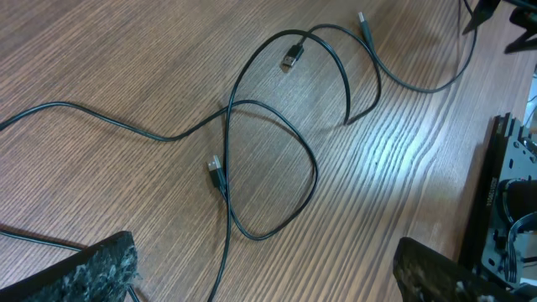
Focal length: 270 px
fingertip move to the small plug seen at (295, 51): right by 31mm, up by 38mm and forward by 264mm
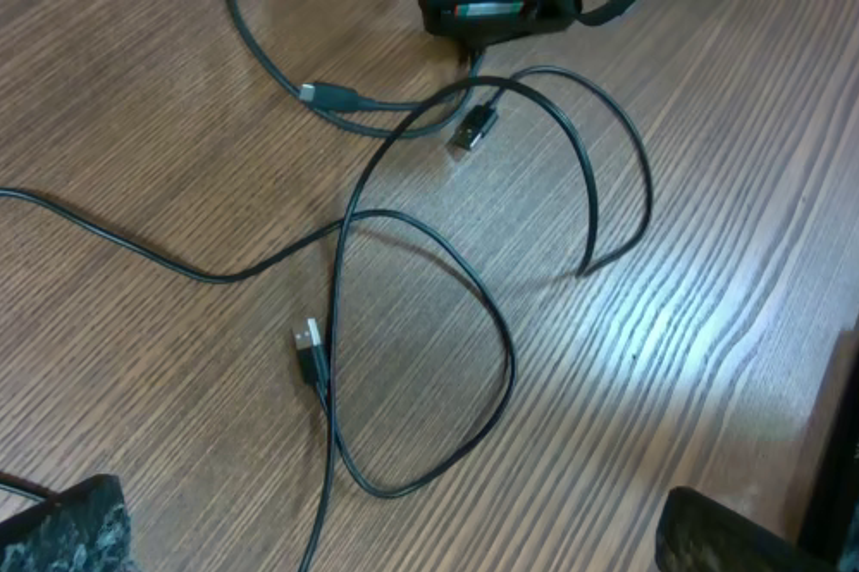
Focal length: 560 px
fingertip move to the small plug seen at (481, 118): right by 46mm, up by 32mm and forward by 262mm
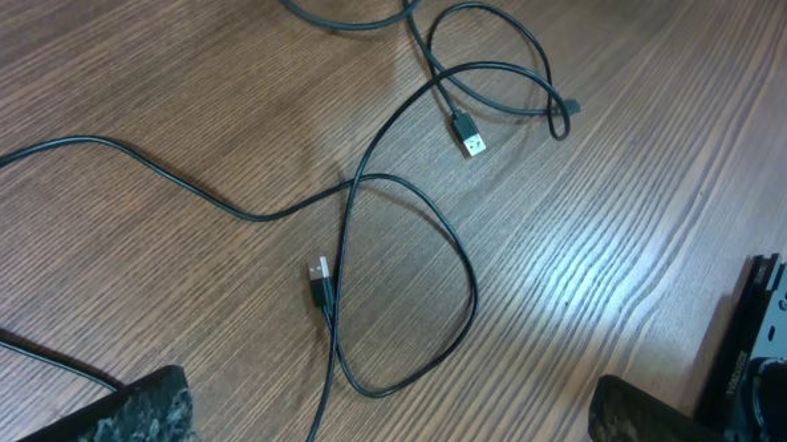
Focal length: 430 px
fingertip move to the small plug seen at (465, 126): right by 51mm, up by 8mm and forward by 250mm
